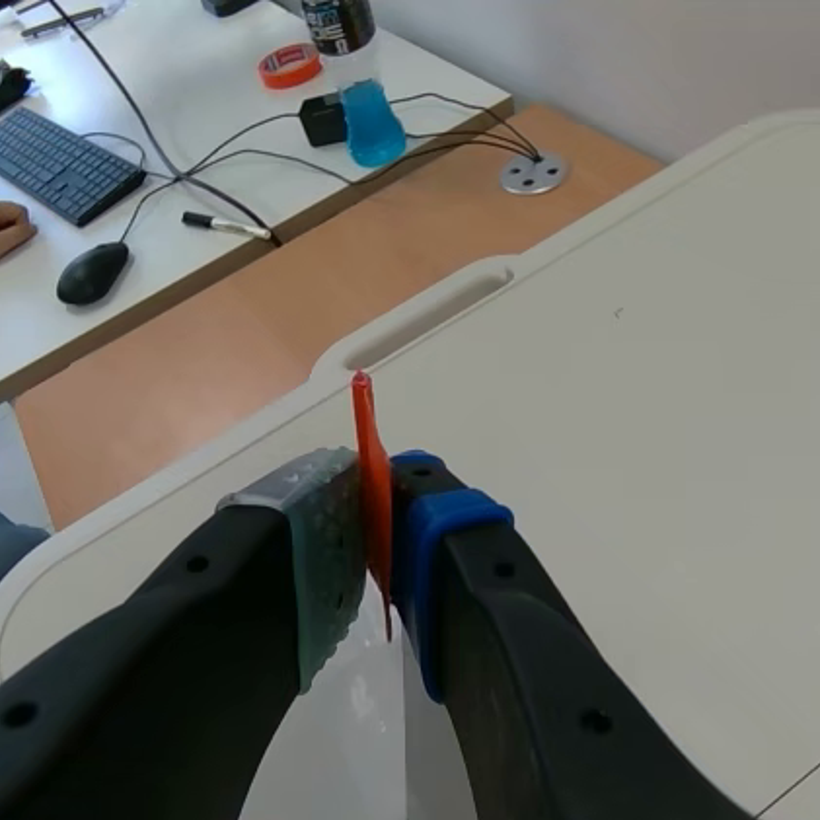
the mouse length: 9 cm
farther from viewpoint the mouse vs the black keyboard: the black keyboard
